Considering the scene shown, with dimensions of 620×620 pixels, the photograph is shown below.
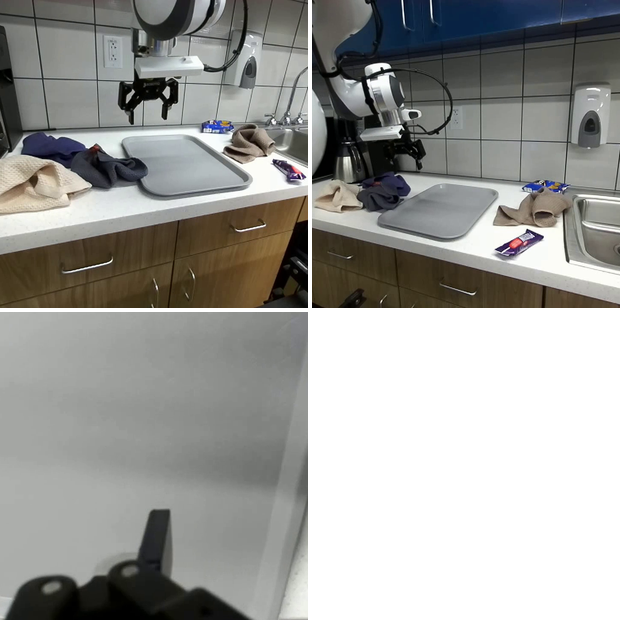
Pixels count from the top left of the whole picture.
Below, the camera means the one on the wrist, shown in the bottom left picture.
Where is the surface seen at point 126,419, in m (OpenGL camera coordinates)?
(-0.018, 0.032, -0.306)

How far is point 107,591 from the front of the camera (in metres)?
0.116

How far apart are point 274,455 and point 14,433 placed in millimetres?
184

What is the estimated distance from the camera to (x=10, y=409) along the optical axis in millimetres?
319

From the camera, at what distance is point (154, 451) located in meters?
0.316

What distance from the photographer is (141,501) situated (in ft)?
1.120

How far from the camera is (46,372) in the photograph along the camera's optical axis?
0.299 meters

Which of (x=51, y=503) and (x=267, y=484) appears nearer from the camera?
(x=267, y=484)

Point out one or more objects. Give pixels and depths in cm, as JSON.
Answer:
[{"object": "grey tray", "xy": [107, 412], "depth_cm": 30.6}]

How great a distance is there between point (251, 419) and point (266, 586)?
0.155 m

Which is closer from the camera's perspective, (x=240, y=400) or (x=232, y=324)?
(x=232, y=324)

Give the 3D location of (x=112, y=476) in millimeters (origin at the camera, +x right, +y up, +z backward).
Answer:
(-30, -8, -334)

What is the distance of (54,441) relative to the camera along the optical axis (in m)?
0.327

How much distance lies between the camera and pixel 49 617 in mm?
97

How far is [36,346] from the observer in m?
0.291

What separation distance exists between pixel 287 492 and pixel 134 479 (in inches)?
4.42

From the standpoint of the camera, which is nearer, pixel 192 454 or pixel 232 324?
pixel 232 324

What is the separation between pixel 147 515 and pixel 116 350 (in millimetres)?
130
